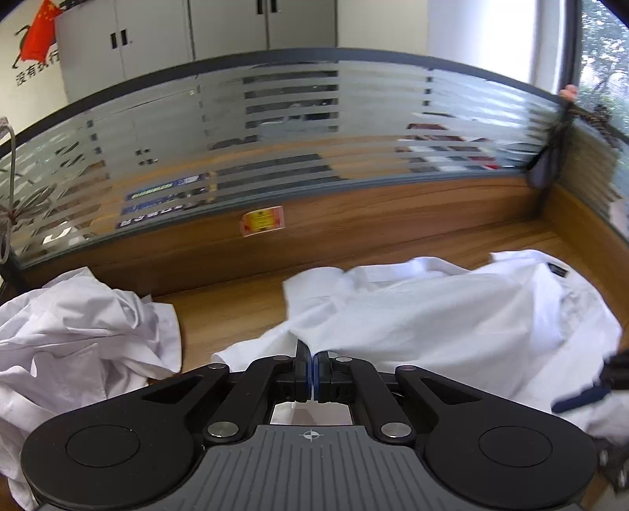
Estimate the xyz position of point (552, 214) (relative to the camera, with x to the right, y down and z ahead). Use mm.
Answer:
(642, -155, 589)

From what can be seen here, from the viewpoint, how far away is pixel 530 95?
0.400 meters

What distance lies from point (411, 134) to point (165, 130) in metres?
0.367

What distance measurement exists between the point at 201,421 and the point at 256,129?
1.209 feet

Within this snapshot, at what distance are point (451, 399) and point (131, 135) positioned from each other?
0.421m

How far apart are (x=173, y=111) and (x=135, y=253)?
21.6 centimetres

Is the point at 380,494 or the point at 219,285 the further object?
the point at 219,285

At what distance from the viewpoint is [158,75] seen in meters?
0.255

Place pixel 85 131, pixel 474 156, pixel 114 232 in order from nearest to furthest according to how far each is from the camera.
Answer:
pixel 85 131, pixel 114 232, pixel 474 156

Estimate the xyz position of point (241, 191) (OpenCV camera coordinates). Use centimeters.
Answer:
(-10.2, -11.5, 39.8)

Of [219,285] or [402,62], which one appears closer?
[402,62]

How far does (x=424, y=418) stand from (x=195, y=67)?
38.5 cm

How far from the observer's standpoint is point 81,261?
0.362 m

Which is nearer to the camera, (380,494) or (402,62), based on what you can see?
(380,494)

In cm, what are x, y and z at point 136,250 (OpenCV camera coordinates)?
(-26.7, -3.3, 38.5)

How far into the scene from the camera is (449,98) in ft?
1.262

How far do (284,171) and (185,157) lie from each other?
0.141 metres

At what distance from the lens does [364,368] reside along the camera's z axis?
0.097 m

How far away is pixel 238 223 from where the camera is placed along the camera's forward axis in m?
0.417

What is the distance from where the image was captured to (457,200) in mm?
530

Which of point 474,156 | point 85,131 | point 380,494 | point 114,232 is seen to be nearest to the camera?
point 380,494

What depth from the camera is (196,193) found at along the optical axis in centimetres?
37.9

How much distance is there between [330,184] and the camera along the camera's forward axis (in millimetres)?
434
